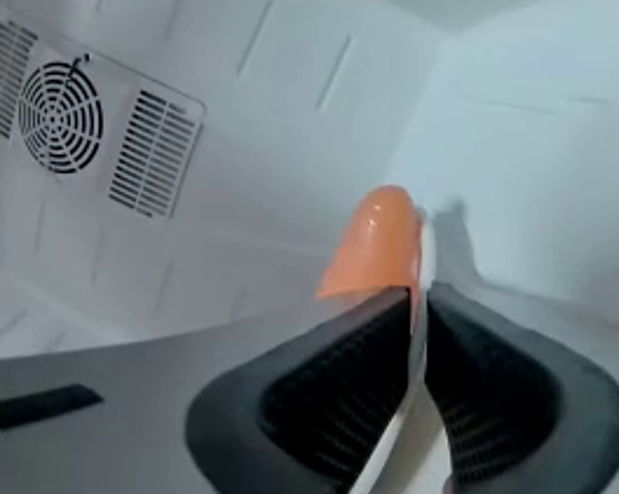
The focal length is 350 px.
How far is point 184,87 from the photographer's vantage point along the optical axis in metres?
0.205

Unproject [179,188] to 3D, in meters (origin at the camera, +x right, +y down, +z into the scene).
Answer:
(-0.084, -0.033, 0.235)

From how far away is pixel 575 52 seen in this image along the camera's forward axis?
0.068 metres

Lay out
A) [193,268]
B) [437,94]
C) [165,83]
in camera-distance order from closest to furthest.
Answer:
1. [437,94]
2. [165,83]
3. [193,268]

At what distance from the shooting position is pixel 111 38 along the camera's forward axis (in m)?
0.194

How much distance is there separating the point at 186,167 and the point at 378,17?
15.1 cm

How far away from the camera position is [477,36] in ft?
0.443

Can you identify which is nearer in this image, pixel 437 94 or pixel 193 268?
pixel 437 94

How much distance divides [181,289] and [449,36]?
0.803 ft

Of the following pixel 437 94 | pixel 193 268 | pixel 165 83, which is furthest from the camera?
pixel 193 268

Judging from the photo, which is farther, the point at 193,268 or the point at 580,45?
the point at 193,268

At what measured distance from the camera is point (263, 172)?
225 mm

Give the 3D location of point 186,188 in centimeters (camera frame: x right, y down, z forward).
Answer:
(-7.9, -3.4, 23.5)

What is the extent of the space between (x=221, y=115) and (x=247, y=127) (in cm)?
1.7

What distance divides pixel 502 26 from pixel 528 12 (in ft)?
0.069

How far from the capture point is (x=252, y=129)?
0.699 ft

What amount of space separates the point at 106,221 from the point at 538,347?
263 mm

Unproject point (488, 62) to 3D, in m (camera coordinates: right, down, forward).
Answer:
(0.074, -0.075, 0.121)

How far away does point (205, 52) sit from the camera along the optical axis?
0.194 m

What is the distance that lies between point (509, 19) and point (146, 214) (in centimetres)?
24.4

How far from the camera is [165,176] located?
23.2 centimetres

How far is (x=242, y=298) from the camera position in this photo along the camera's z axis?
10.48 inches
